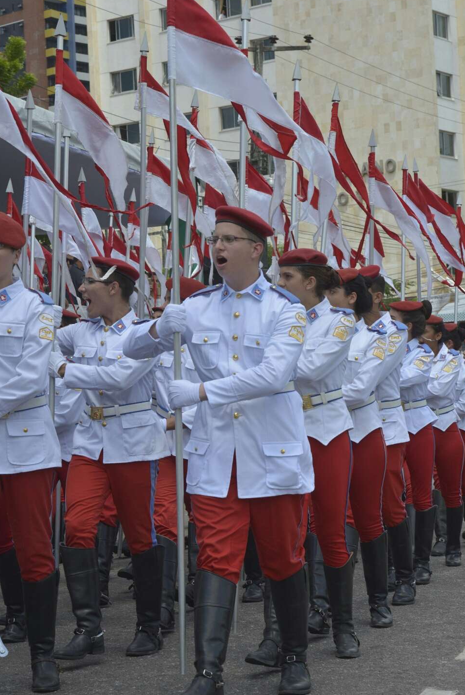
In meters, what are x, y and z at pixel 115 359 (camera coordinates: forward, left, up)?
(6.41, 0.62, -0.06)

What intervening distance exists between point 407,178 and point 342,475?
748cm

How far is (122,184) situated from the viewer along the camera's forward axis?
356 inches

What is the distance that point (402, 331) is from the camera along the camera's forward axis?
24.4ft

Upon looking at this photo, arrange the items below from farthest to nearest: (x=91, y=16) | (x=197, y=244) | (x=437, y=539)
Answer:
(x=91, y=16), (x=197, y=244), (x=437, y=539)

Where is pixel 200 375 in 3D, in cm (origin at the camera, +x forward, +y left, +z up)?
(541, 14, -12)

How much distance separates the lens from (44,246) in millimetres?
24742

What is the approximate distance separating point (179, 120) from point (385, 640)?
4.29 metres

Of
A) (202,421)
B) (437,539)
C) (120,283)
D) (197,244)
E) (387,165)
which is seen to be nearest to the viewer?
(202,421)

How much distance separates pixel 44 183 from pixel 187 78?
11.4ft

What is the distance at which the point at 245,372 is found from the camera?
505cm

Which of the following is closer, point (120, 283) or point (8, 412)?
point (8, 412)

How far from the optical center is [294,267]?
20.9ft

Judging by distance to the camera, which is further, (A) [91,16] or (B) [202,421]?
(A) [91,16]

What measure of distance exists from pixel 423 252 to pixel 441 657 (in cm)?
747

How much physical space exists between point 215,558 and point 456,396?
595 cm

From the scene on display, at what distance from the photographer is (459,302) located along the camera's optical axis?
40289 mm

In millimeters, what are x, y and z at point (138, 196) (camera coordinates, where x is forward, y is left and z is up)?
(16891, 1317, 2119)

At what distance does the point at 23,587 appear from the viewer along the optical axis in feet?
18.0

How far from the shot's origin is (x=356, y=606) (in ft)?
25.0

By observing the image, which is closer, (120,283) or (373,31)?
(120,283)

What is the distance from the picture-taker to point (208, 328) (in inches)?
209

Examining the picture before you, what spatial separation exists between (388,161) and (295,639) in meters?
40.6
